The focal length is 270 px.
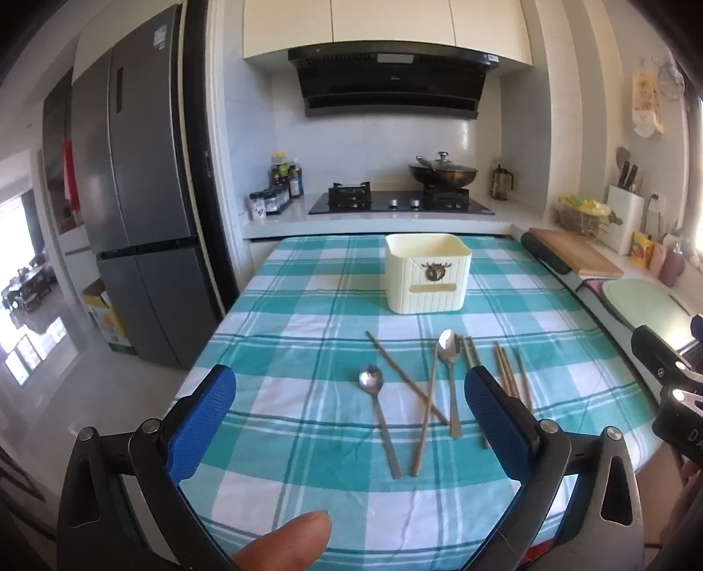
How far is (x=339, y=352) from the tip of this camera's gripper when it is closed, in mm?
332

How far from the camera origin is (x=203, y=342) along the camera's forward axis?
46.94 inches

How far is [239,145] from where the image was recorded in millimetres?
881

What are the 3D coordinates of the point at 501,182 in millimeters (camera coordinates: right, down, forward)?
(806, -571, 1193)

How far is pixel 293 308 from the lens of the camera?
0.58m

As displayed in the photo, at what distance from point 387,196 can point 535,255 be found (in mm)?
744

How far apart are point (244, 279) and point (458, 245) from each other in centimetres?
80.2

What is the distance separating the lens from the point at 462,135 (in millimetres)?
1208

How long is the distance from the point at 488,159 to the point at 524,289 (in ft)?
3.45

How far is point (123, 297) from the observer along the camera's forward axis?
1.12m

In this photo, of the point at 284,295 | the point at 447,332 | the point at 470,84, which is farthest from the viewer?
the point at 470,84

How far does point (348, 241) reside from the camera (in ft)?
2.96

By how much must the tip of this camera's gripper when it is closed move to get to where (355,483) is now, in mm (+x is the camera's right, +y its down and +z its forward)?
(7, 187, 124)

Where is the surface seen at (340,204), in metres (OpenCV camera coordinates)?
(-0.038, -0.370, 1.117)

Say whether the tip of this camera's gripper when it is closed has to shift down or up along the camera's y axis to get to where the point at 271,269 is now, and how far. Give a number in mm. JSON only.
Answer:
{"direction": "up", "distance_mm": 97}

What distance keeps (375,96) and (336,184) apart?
0.49m

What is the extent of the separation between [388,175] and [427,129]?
13.49 inches

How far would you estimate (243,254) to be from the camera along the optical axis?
3.227ft

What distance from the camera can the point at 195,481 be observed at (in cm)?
24.0

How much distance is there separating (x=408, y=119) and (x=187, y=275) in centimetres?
131.6

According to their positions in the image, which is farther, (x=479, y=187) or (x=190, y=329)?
(x=479, y=187)

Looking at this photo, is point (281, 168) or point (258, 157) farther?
point (281, 168)

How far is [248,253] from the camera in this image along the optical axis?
100.8 cm

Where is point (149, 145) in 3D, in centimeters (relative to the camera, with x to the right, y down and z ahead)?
(-77.5, -56.5, 72.3)

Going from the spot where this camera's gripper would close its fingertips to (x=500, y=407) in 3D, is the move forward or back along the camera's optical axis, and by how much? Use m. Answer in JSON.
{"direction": "back", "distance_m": 0.055}

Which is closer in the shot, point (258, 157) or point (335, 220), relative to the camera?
point (335, 220)

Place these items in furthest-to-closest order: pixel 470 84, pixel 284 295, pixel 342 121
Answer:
pixel 342 121 → pixel 470 84 → pixel 284 295
